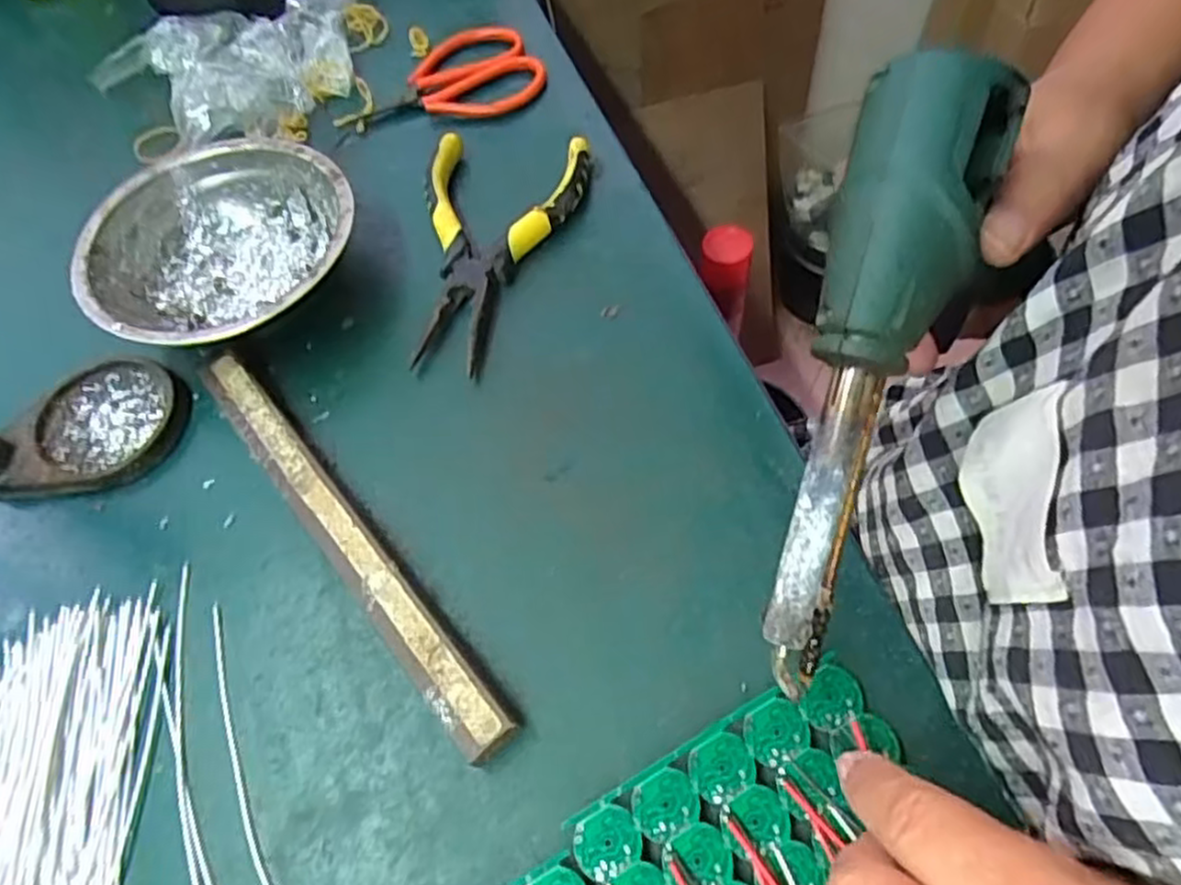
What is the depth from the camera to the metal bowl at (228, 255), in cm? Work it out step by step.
Opposite edges: (80, 308), (345, 176)
True span parallel to the image plane ≈ 14.5 cm
Apparent span = √((345 − 80)² + (308 − 176)²) = 296 px
Focal length ≈ 730 px
Depth = focal length × true span / apparent span = 730 × 14.5 / 296 = 35.8 cm
